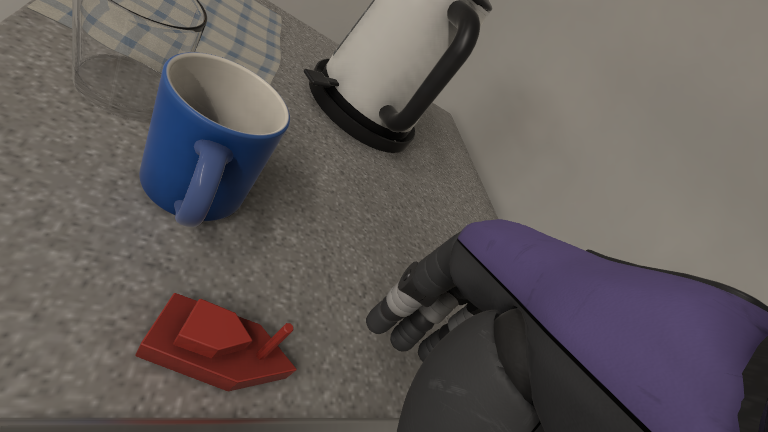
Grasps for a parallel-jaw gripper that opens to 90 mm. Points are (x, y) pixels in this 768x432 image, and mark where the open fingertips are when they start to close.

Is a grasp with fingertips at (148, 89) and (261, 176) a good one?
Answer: Yes

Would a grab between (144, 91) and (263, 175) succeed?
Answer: Yes

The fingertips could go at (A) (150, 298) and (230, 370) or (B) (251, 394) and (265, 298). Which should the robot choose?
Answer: B

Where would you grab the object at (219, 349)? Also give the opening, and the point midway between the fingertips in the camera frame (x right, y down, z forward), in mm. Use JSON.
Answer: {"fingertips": [[160, 308], [292, 354]], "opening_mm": 79, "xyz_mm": [-89, 68, 204]}

